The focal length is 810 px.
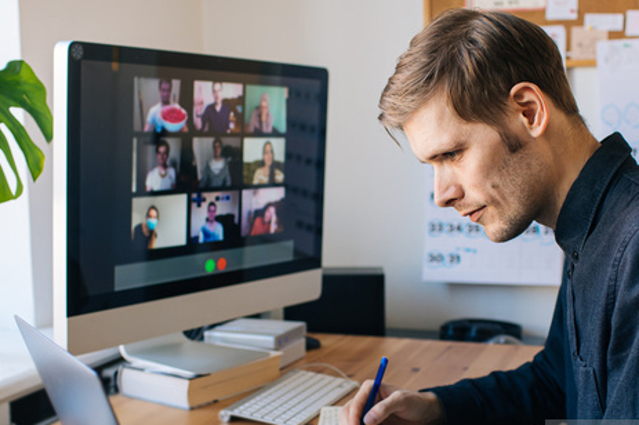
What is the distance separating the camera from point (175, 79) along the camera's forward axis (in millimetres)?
1346

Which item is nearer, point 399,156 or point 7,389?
point 7,389

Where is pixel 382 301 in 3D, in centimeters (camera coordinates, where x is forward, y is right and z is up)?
(198, 16, -22)

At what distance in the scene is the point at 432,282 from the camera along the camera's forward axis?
223cm

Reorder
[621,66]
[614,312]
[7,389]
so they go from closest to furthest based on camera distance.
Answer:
[614,312] < [7,389] < [621,66]

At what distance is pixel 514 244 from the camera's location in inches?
83.8

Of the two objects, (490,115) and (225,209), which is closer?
(490,115)

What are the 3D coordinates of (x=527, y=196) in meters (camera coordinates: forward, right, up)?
(1.08, 0.28, 0.02)

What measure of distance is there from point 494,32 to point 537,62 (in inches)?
2.8

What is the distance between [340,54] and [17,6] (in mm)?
918

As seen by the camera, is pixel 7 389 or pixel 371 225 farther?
pixel 371 225

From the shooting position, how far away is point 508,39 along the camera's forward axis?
1076mm

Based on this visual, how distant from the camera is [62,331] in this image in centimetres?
121

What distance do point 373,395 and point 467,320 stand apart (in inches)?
40.4

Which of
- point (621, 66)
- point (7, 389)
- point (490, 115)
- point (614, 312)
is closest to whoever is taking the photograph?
point (614, 312)

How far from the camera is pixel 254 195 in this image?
152 cm

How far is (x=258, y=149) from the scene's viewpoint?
1.53 metres

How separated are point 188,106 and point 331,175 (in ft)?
3.20

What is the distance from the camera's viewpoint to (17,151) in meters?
1.65

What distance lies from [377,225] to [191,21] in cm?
79

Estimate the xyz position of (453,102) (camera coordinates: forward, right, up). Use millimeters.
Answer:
(1061, 175, 143)

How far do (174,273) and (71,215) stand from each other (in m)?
0.23

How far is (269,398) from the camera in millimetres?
1342
